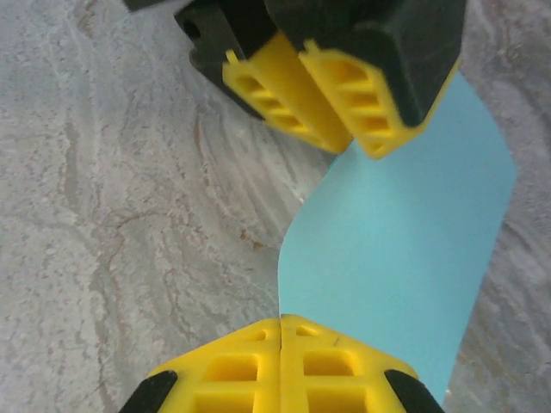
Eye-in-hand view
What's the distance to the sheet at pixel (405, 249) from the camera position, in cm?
About 16.2 cm
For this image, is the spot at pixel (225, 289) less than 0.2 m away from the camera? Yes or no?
Yes
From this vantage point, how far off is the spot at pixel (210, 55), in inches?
About 4.0 in
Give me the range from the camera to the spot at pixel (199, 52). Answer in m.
About 0.102 m
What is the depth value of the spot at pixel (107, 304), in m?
About 0.126 m
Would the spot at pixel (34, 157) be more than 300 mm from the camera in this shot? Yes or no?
No
